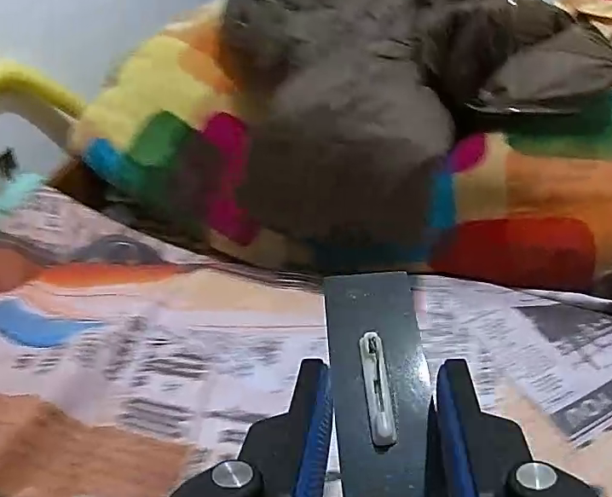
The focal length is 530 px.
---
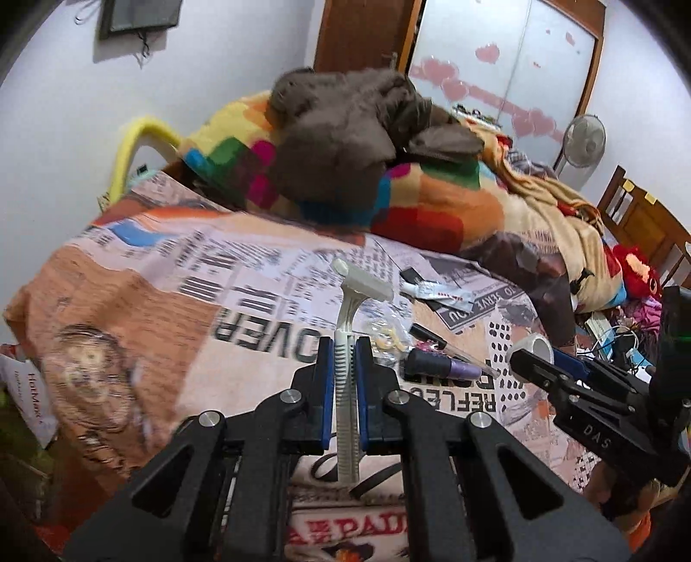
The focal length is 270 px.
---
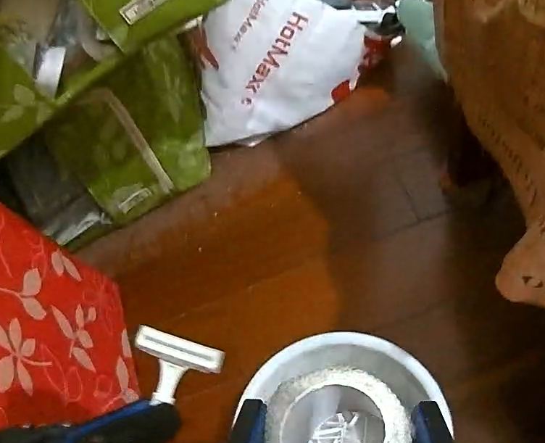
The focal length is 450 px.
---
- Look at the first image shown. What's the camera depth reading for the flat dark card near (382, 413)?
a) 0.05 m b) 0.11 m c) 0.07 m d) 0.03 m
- b
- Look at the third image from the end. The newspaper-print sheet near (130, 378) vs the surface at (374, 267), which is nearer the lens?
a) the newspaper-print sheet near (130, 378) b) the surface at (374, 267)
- a
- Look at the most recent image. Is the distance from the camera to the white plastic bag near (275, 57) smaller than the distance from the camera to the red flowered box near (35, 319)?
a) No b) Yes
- a
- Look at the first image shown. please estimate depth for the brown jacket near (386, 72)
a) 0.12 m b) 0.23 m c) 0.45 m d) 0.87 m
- c
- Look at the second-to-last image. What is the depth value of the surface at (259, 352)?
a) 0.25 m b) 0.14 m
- a
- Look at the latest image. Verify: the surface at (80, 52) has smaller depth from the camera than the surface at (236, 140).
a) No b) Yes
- b
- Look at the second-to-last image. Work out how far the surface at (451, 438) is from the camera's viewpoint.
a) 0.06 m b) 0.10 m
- a
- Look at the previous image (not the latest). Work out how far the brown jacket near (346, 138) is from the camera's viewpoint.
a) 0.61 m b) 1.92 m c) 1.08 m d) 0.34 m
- d
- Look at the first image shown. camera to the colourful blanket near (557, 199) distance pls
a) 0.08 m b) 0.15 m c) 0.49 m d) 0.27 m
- c
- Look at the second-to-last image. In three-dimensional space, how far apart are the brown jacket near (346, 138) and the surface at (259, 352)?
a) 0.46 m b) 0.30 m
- b
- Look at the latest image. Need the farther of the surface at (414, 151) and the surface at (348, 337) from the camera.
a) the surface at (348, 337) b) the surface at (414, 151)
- b
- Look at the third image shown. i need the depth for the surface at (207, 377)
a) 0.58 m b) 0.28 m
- a
